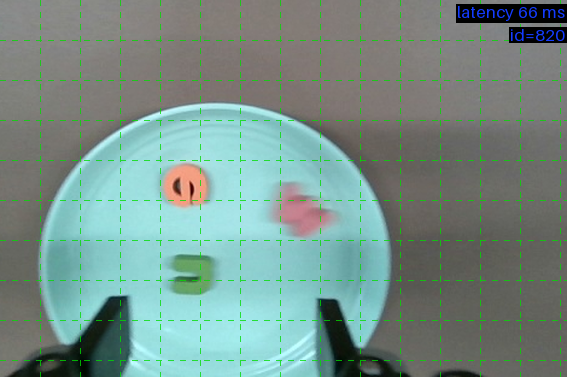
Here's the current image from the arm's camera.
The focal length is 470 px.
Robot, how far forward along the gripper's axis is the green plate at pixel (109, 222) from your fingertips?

11.5cm

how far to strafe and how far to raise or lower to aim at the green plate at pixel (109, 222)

left: 7.5cm and up: 0.4cm

